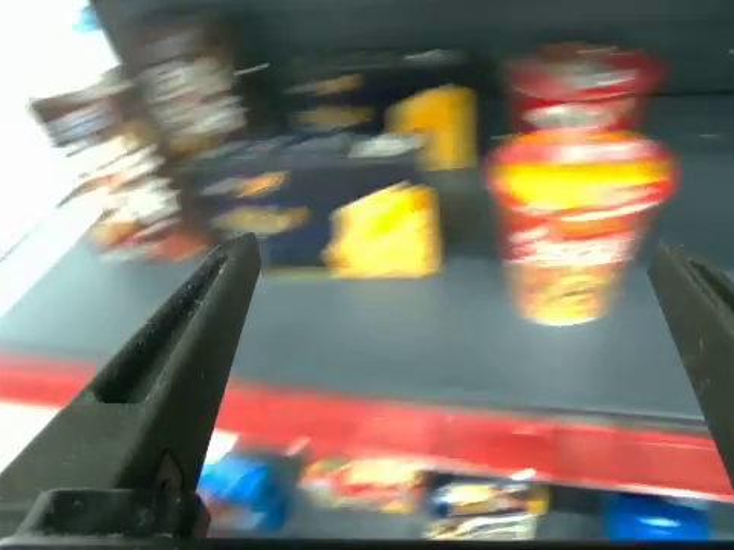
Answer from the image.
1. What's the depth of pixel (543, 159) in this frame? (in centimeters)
29 cm
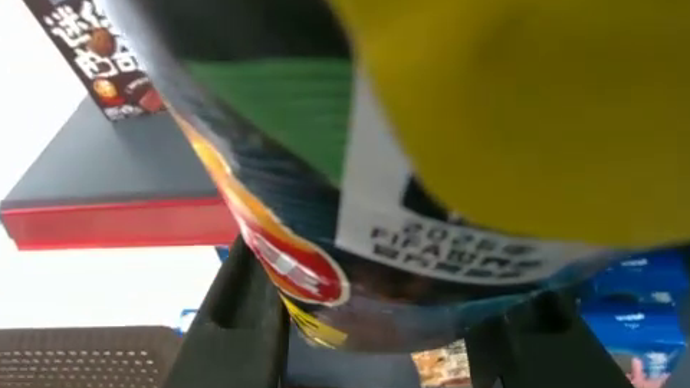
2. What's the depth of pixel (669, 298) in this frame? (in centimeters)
52 cm
